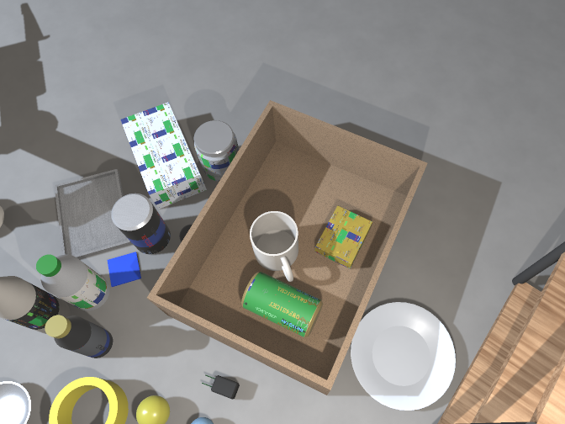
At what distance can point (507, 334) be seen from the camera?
2.551 ft

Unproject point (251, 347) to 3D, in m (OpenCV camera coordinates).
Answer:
(-0.043, 0.194, 0.688)

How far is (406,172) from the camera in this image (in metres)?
0.838

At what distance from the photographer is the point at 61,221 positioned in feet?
2.971

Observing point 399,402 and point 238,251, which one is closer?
point 399,402

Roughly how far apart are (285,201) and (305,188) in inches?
1.88

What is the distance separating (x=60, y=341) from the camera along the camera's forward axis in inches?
27.56

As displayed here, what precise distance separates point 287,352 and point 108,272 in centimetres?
34.8

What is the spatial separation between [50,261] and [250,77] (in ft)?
1.816

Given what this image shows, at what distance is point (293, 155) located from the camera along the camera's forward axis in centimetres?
95.1

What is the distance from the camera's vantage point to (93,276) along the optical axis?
0.794 metres

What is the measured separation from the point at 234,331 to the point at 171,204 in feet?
0.900

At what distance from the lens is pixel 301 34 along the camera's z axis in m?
1.084

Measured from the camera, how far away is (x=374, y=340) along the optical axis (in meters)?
0.796

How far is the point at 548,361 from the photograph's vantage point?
59.8 centimetres

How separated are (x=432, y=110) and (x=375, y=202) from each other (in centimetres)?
25.2

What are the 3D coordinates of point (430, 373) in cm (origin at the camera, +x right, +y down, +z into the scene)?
(24.0, 26.3, 76.8)

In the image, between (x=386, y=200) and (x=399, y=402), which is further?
(x=386, y=200)

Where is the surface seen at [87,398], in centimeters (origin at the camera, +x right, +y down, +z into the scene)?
(-31.0, 29.7, 78.5)

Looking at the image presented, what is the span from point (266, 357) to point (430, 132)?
22.34 inches
